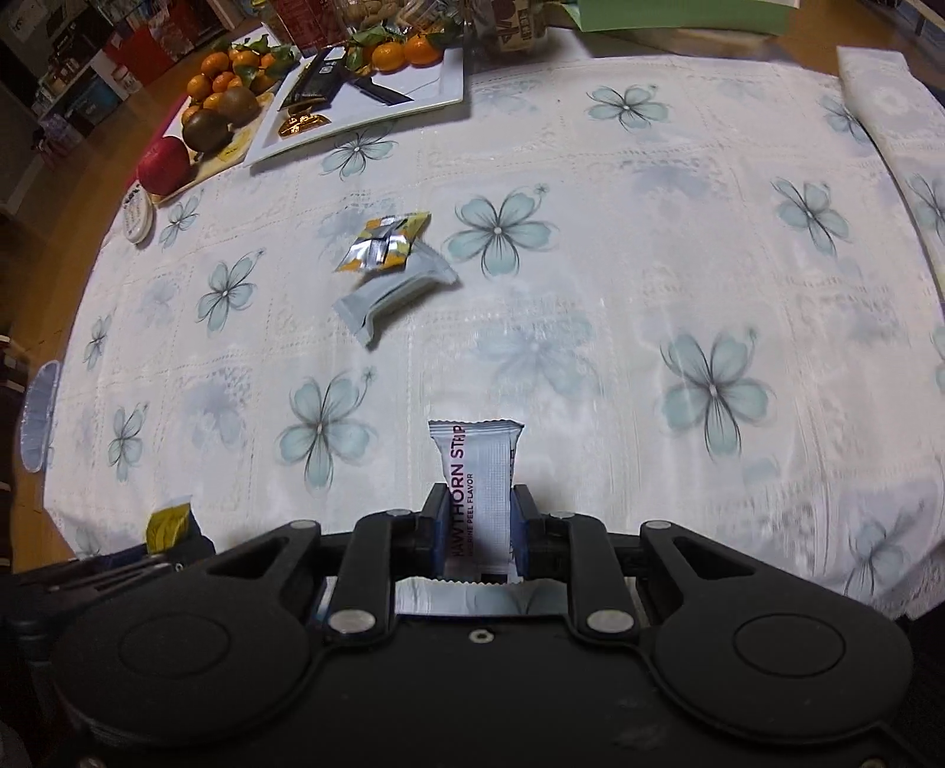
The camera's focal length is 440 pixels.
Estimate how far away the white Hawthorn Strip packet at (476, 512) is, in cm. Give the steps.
True span ≈ 5.0 cm
Edges: (476, 422), (476, 576)
Apparent span = 576 - 422 = 154 px
Depth = focal length · true span / apparent span = 440 · 5.0 / 154 = 14.3 cm
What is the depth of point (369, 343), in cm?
29.5
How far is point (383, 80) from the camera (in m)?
0.398
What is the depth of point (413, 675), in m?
0.047
